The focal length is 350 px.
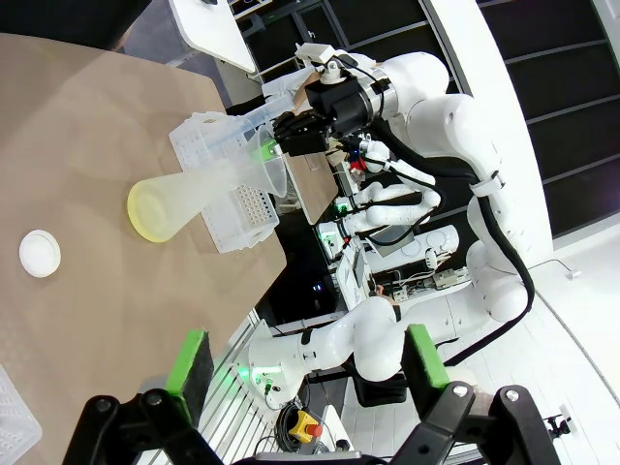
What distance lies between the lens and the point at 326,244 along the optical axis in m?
1.94

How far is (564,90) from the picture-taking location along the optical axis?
337.1 centimetres

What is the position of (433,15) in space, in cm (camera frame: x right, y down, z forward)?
(157.0, -281.2, 360.8)

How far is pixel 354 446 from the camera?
2578mm

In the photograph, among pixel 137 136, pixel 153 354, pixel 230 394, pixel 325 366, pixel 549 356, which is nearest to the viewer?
pixel 153 354

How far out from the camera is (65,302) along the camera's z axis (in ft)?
1.09

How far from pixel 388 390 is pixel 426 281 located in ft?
8.07

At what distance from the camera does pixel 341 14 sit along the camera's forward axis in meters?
4.08

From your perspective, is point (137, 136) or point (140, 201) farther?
point (137, 136)

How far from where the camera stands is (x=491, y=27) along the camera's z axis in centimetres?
338.2

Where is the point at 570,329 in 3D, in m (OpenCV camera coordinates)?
(2.394, 0.833, 2.512)

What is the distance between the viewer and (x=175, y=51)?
260.9cm

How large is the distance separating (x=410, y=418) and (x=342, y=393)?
2.845ft

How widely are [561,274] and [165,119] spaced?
14.018 ft

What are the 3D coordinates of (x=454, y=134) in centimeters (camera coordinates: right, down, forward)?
(20.1, -14.5, 44.2)

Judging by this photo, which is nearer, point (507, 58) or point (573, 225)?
point (507, 58)

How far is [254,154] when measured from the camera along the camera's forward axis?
1.544 ft

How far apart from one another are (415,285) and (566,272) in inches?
79.41

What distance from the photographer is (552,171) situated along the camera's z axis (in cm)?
372.5

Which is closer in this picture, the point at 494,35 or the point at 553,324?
the point at 553,324

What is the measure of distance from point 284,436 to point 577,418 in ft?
7.27

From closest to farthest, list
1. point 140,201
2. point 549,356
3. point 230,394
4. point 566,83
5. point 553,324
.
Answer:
point 140,201
point 230,394
point 549,356
point 553,324
point 566,83

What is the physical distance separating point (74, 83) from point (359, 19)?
15.287 feet
